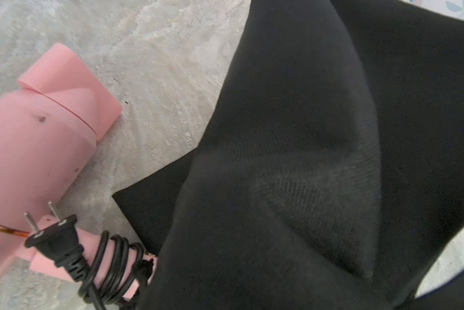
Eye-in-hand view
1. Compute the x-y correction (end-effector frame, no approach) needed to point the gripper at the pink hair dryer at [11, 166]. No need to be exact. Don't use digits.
Left: fifteen centimetres, up: two centimetres.
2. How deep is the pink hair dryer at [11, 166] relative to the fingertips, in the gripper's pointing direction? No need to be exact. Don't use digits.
Seven centimetres.
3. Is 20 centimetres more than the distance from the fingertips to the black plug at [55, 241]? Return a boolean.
True
